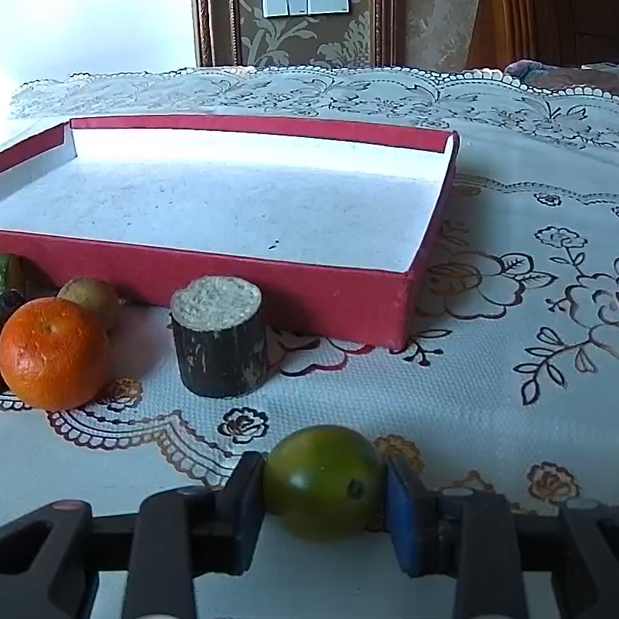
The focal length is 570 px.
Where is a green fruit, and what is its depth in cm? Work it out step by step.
Position in the image: (322, 476)
Edge pixels: (323, 426), (323, 541)
Apparent span = 541 − 426 = 115 px
Actual span ≈ 2.7 cm
Depth = focal length × actual span ÷ apparent span = 570 × 2.7 ÷ 115 = 13.4 cm
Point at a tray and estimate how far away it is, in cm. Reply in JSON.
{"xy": [326, 214], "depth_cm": 31.8}
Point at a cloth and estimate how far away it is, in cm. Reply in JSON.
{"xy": [591, 348], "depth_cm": 22.0}
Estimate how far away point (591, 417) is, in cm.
18.9
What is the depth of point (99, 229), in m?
0.317
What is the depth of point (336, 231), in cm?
30.1
